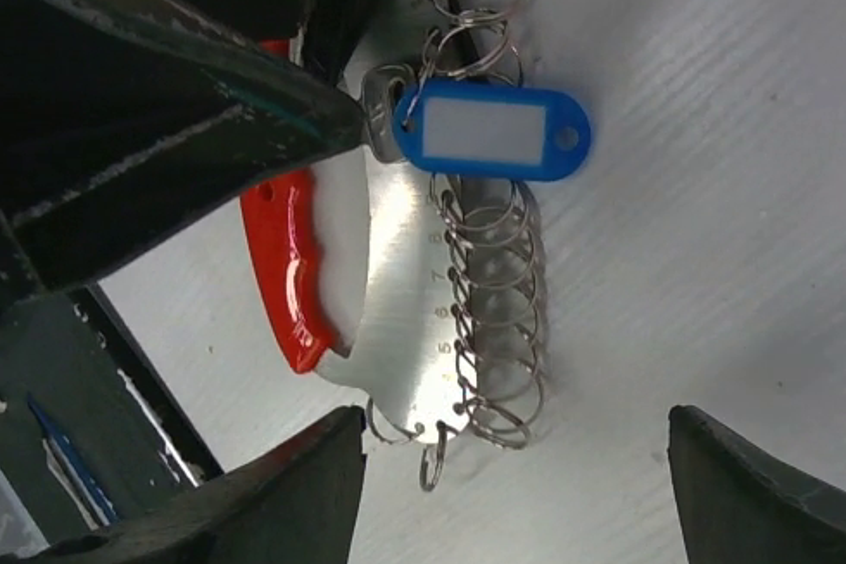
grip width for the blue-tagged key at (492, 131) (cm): 2
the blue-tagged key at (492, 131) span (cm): 5
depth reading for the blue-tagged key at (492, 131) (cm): 16
